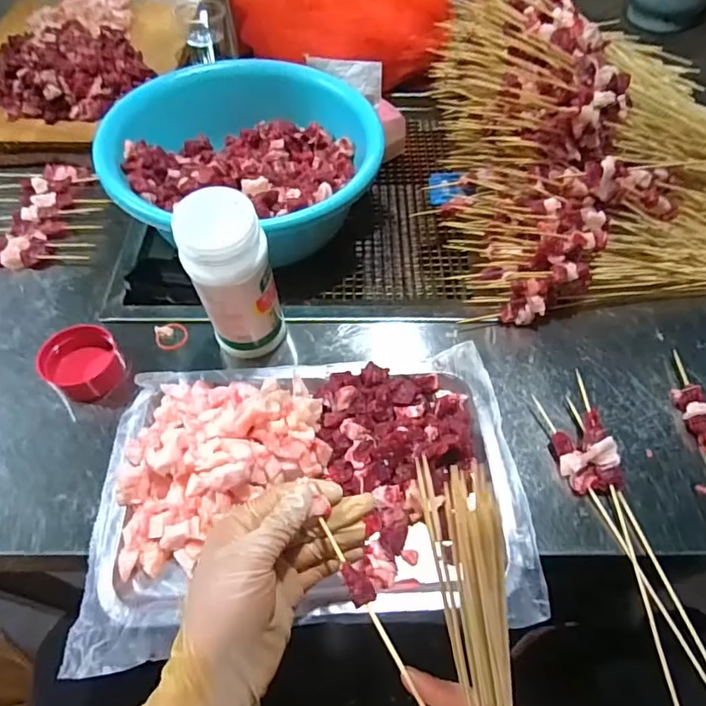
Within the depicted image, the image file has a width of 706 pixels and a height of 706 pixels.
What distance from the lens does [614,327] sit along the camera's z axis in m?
0.510

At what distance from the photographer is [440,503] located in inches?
15.52

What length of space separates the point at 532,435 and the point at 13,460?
17.44 inches

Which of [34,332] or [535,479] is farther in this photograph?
[34,332]

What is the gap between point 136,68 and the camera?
71.2 centimetres

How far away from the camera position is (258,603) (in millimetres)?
262

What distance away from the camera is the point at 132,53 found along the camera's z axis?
0.720 m

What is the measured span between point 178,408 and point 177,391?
1.8 cm

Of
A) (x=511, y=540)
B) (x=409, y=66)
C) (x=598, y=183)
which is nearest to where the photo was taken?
(x=511, y=540)

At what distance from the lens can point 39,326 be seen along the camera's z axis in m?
0.516

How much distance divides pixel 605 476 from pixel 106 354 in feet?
1.466

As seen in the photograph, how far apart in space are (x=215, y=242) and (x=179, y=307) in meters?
0.191

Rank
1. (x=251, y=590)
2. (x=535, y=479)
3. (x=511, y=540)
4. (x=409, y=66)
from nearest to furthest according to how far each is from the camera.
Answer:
(x=251, y=590) → (x=511, y=540) → (x=535, y=479) → (x=409, y=66)

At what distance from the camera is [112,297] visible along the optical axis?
53.3 centimetres

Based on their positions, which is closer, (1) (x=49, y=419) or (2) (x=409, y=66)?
(1) (x=49, y=419)

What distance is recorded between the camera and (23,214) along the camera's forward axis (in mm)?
589

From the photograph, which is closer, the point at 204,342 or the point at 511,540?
the point at 511,540

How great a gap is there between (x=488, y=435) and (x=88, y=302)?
16.42 inches

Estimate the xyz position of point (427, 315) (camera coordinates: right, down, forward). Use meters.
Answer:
(0.074, -0.036, 0.508)

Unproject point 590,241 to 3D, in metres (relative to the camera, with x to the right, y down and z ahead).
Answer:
(0.219, -0.102, 0.471)

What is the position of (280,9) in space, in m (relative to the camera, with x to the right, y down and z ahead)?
(-0.092, -0.432, 0.660)

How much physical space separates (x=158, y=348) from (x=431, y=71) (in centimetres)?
52.9

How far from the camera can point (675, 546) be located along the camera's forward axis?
38.5 cm
